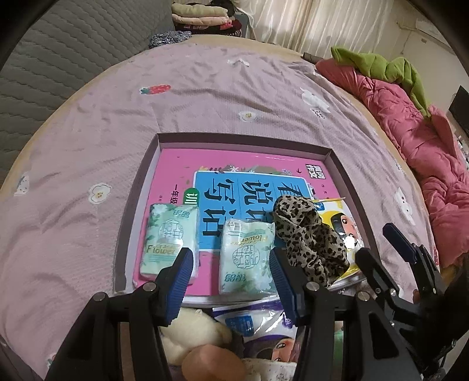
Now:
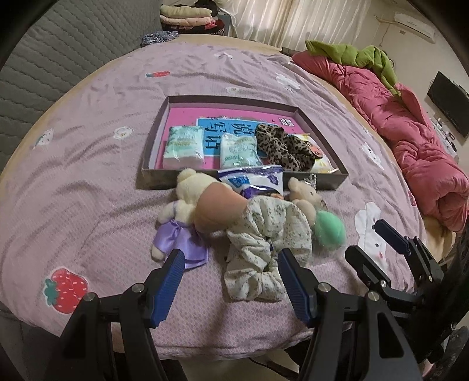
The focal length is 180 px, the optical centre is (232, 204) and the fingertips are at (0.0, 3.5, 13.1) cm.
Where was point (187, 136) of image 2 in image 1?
[172, 233]
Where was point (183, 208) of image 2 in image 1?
[170, 349]
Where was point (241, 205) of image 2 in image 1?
[236, 379]
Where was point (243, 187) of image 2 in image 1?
[244, 339]
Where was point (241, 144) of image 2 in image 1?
[252, 250]
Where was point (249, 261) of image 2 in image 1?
out of view
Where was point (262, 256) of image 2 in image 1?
out of view
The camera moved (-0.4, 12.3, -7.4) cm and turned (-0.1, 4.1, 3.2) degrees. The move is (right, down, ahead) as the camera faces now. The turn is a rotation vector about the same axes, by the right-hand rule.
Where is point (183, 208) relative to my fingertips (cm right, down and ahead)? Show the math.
Match in image 1: (170, 349)
Lens distortion: too large to triangulate
Depth by eye ≈ 18.0 cm
Right of the camera = (x - centre x) · depth / focal length = (183 - 232) · 18.0 / 180 = -4.9 cm
Down from the camera = (y - centre y) · depth / focal length = (208 - 204) · 18.0 / 180 = 0.4 cm
Offset = (right, down, depth) - fingertips = (-4.9, 0.4, 18.0) - (0.0, 3.5, 13.1) = (-4.9, -3.1, 4.9) cm
Between the fingers? no
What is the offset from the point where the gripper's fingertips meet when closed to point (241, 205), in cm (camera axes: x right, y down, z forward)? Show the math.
Match in image 1: (236, 379)
Lens distortion: too large to triangulate
Depth by eye ≈ 15.8 cm
Right of the camera = (x - centre x) · depth / focal length = (241 - 232) · 15.8 / 180 = 0.8 cm
Down from the camera = (y - centre y) · depth / focal length = (205 - 204) · 15.8 / 180 = 0.1 cm
Offset = (right, down, depth) - fingertips = (0.8, 0.1, 15.8) - (0.0, 3.5, 13.1) = (0.8, -3.4, 2.7) cm
Between the fingers? no
